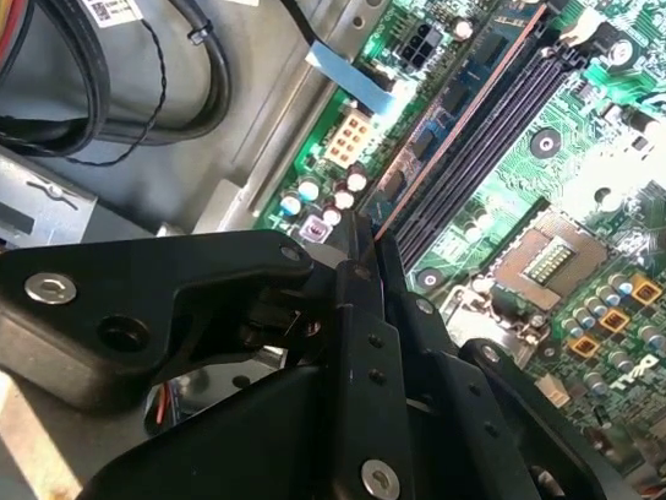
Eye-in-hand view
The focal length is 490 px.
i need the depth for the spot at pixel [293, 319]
roughly 11.1 centimeters

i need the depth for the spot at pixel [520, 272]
roughly 21.4 centimeters

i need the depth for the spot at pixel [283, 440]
roughly 7.1 centimeters

